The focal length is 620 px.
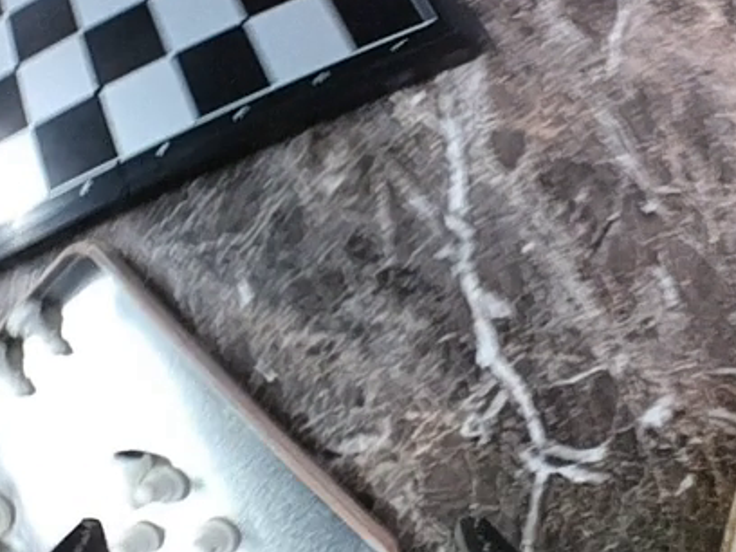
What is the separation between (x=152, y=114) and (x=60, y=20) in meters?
0.068

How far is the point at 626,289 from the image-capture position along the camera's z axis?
21.8cm

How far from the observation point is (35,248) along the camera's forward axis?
0.217m

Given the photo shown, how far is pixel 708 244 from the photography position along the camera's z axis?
219 mm

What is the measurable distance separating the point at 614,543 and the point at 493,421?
68mm

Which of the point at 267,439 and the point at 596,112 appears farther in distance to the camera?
the point at 596,112

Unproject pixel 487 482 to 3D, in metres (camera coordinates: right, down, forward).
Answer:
(0.044, 0.073, 0.209)

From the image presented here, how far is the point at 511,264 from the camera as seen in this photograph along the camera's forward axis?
0.723 feet

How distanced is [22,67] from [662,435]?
29.4 cm

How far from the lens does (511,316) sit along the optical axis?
218mm

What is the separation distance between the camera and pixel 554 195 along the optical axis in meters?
0.223

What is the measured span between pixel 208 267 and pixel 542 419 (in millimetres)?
133

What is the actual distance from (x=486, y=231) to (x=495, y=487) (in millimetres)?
91

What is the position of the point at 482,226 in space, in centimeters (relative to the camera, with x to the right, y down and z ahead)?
(4.2, -1.8, 22.2)

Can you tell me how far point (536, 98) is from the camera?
0.229 meters

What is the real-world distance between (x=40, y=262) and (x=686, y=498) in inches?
10.60

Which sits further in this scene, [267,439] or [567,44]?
[567,44]

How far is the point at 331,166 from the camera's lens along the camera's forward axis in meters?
0.227

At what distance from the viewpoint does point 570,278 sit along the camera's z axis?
21.9cm

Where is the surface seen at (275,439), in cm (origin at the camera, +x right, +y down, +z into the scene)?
(-3.0, 5.5, 20.3)
